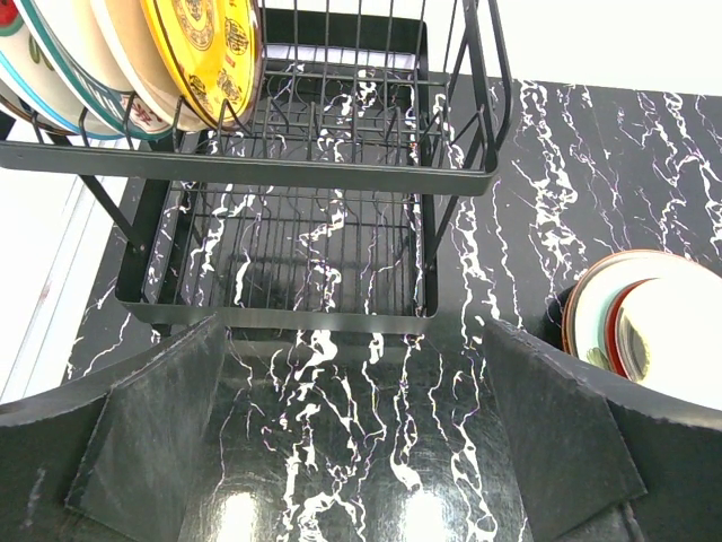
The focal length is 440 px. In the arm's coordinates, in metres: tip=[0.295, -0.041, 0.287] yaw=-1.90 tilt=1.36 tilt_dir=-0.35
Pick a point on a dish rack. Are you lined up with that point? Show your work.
Dish rack: at (291, 220)
Spot straight below the gripper: (335, 443)
Error right in the image: about -0.057 m
Error up in the image: about 0.233 m
Image right, in the arm's axes = (cos(yaw), sin(yaw)) = (cos(-1.90), sin(-1.90)) = (-0.323, -0.946)
Image up, in the arm's axes = (-sin(yaw), cos(yaw)) = (0.946, -0.323)
Move = error right * image right + error up * image up = -0.057 * (-0.323, -0.946) + 0.233 * (0.946, -0.323) = (0.239, -0.021) m
Goal = tip + move = (0.295, -0.041) + (0.239, -0.021) = (0.534, -0.062) m
Distance to move = sqrt(0.239^2 + (-0.021)^2) = 0.240 m
Lined up (within 0.02 m)? 0.240 >= 0.02, so no
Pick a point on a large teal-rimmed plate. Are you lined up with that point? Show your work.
Large teal-rimmed plate: at (104, 101)
Spot straight below the gripper: (335, 443)
Error right in the image: about -0.125 m
Error up in the image: about 0.121 m
Image right, in the arm's axes = (cos(yaw), sin(yaw)) = (cos(-1.90), sin(-1.90)) = (-0.323, -0.946)
Image up, in the arm's axes = (-sin(yaw), cos(yaw)) = (0.946, -0.323)
Move = error right * image right + error up * image up = -0.125 * (-0.323, -0.946) + 0.121 * (0.946, -0.323) = (0.155, 0.079) m
Goal = tip + move = (0.295, -0.041) + (0.155, 0.079) = (0.450, 0.038) m
Distance to move = sqrt(0.155^2 + 0.079^2) = 0.174 m
Lined up (within 0.02 m)? 0.174 >= 0.02, so no
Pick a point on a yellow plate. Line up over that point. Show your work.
Yellow plate: at (207, 38)
Spot straight below the gripper: (335, 443)
Error right in the image: about -0.091 m
Error up in the image: about 0.195 m
Image right, in the arm's axes = (cos(yaw), sin(yaw)) = (cos(-1.90), sin(-1.90)) = (-0.323, -0.946)
Image up, in the arm's axes = (-sin(yaw), cos(yaw)) = (0.946, -0.323)
Move = error right * image right + error up * image up = -0.091 * (-0.323, -0.946) + 0.195 * (0.946, -0.323) = (0.214, 0.023) m
Goal = tip + move = (0.295, -0.041) + (0.214, 0.023) = (0.509, -0.018) m
Distance to move = sqrt(0.214^2 + 0.023^2) = 0.215 m
Lined up before moving (within 0.02 m)? 0.215 >= 0.02, so no
